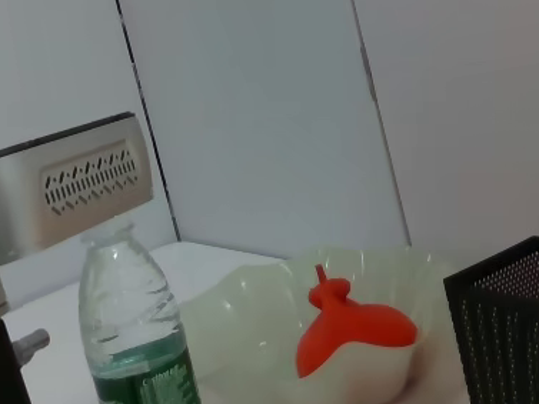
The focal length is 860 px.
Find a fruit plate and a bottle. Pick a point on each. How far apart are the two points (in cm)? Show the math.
Fruit plate: pixel (245, 324), depth ≈ 67.0 cm
Bottle: pixel (133, 336), depth ≈ 50.4 cm
Difference in the image plane ≈ 8.5 cm
Depth difference = 67.0 − 50.4 = 16.6 cm
Total distance = √(difference in the image plane² + depth difference²) = √(8.5² + 16.6²) = 18.6 cm
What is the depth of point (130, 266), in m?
0.51
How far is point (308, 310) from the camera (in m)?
0.68
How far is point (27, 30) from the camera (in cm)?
100.7
